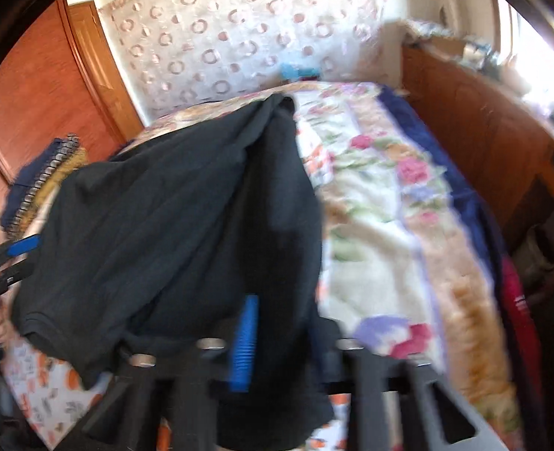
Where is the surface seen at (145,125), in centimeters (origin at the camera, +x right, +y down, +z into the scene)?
(-132.6, -104.4, 194.1)

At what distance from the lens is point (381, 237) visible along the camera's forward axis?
0.357 meters

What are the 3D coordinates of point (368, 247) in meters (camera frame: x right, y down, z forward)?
(0.145, 0.033, 0.349)

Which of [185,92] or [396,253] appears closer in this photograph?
[396,253]

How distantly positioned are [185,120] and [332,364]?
1192 mm

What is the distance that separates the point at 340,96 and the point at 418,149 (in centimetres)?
46.3

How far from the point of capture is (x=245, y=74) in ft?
5.285

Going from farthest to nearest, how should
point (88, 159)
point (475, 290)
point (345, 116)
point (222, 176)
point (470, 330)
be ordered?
1. point (88, 159)
2. point (345, 116)
3. point (475, 290)
4. point (470, 330)
5. point (222, 176)

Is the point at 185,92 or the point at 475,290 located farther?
the point at 185,92

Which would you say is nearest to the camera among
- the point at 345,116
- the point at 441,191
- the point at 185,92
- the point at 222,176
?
the point at 222,176

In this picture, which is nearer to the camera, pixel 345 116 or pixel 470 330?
pixel 470 330

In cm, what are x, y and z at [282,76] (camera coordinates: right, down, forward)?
(3.7, -120.5, 160.4)

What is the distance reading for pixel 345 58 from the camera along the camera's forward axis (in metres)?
1.400

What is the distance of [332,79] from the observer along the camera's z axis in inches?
61.41

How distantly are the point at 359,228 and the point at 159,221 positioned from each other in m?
0.314

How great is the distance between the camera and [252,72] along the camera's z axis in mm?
1593

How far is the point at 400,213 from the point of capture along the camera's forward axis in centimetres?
40.1

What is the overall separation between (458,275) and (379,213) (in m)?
0.186

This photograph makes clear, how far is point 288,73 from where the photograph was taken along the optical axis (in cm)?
149.9

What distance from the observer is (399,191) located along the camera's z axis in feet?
1.444

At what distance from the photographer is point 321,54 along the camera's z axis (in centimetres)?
141.7

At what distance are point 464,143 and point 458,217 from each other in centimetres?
88.5

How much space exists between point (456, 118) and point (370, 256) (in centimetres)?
116.9
